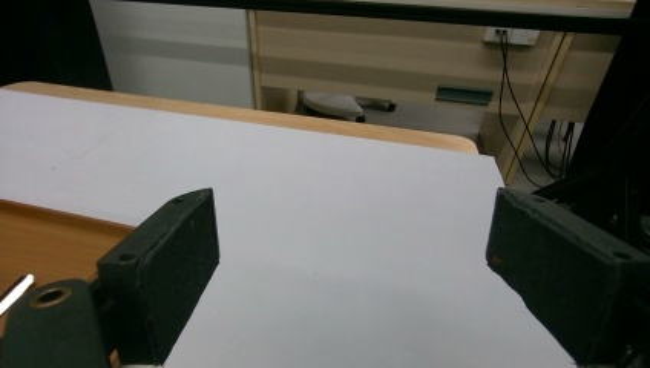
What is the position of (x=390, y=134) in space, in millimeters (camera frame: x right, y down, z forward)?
(94, -71, 469)

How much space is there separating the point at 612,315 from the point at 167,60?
68.58 inches

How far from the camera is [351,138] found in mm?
408

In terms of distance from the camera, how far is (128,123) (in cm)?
42.3

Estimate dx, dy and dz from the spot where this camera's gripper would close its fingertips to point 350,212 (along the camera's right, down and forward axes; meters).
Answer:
(0.014, 0.016, 0.174)

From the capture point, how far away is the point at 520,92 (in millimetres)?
1241

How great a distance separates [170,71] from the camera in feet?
5.037

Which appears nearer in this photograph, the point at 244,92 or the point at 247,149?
the point at 247,149

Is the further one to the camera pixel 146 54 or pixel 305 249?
pixel 146 54

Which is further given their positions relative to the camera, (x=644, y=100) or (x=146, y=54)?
(x=146, y=54)

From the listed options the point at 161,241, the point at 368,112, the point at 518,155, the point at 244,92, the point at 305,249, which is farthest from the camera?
the point at 368,112

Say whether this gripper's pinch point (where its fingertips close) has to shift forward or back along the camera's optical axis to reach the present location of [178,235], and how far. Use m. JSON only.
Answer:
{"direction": "back", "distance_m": 0.037}

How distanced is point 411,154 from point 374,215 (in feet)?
0.421

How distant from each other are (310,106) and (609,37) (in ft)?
4.472

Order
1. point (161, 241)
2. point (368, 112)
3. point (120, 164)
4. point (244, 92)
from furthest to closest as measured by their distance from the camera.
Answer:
1. point (368, 112)
2. point (244, 92)
3. point (120, 164)
4. point (161, 241)

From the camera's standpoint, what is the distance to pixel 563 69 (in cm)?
115.8

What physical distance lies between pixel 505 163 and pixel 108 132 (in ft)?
4.872

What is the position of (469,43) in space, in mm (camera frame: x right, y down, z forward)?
(532, -512, 1198)

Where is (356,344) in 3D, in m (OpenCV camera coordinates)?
(0.018, 0.089, 0.185)

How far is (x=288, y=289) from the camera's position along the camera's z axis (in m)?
0.216

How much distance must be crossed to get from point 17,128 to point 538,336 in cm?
56.1

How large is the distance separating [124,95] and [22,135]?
195 mm

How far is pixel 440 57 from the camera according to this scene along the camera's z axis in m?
1.254

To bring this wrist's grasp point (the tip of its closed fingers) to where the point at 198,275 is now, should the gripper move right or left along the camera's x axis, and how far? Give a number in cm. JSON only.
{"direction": "left", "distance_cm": 4.1}

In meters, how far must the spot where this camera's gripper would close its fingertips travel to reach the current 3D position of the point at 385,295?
0.124

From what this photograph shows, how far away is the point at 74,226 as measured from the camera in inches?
9.79

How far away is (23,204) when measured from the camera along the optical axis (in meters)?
0.257
